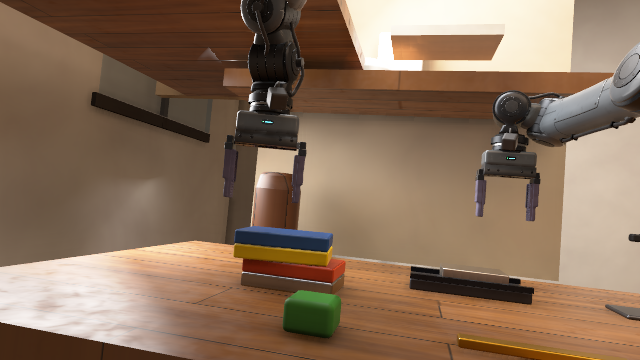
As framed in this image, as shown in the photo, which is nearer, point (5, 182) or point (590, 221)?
point (5, 182)

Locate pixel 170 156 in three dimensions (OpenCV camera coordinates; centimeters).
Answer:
(-73.6, -11.6, 202.5)

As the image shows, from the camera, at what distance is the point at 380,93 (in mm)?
1092

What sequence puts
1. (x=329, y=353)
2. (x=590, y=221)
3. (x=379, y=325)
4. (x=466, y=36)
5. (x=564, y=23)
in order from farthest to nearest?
(x=590, y=221), (x=564, y=23), (x=466, y=36), (x=379, y=325), (x=329, y=353)

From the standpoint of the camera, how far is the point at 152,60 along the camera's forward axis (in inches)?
51.43

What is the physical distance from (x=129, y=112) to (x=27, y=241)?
0.626 m

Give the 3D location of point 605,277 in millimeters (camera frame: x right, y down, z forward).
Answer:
(1510, 516, 2174)

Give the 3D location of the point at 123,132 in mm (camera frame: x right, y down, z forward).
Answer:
(-809, -196, 1693)

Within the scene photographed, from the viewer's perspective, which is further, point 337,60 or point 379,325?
point 337,60

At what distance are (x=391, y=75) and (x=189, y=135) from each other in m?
1.391

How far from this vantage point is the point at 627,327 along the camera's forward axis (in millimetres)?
646

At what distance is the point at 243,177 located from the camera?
2.682m

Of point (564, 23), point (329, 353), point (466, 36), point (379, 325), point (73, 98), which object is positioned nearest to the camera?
point (329, 353)

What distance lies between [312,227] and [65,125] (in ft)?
3.018

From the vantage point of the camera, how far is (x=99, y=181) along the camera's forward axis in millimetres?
1585

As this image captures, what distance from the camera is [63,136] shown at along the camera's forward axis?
4.628 feet

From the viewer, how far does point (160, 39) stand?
1116mm

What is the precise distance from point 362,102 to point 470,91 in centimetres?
31.5

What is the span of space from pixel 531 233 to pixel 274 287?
34.90 inches

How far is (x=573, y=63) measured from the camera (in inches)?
89.95

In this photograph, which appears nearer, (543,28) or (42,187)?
(543,28)

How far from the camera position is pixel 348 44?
40.76 inches

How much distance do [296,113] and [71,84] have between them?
0.788m
